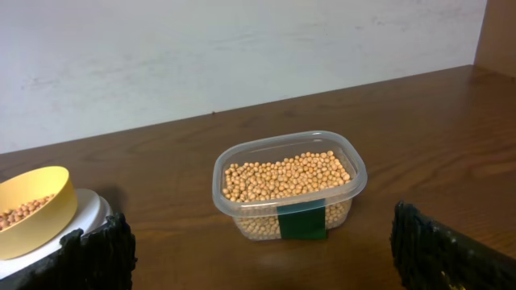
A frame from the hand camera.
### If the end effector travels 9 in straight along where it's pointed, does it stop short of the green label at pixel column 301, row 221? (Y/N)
N.

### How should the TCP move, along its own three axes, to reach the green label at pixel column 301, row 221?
Right 1.8 in / down 4.2 in / forward 5.3 in.

